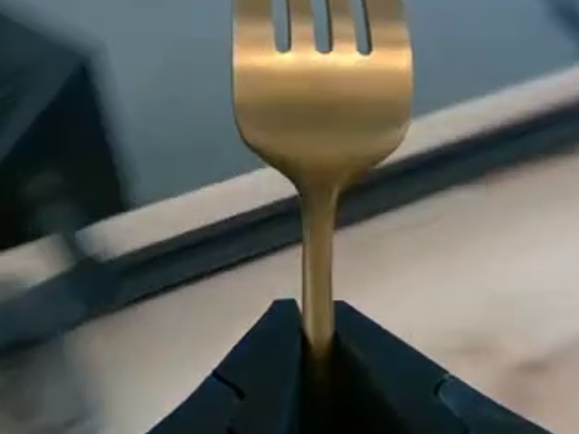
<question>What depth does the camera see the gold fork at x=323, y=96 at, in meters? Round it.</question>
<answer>About 0.10 meters.</answer>
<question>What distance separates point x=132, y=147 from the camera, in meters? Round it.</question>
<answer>About 1.22 meters.</answer>
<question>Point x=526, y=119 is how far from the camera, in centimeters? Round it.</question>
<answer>About 33 centimeters.</answer>
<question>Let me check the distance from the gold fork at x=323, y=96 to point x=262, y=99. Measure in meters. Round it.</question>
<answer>About 0.01 meters.</answer>
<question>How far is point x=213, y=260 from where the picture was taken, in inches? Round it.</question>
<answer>About 11 inches.</answer>
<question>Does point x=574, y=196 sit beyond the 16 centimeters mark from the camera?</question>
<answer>Yep.</answer>
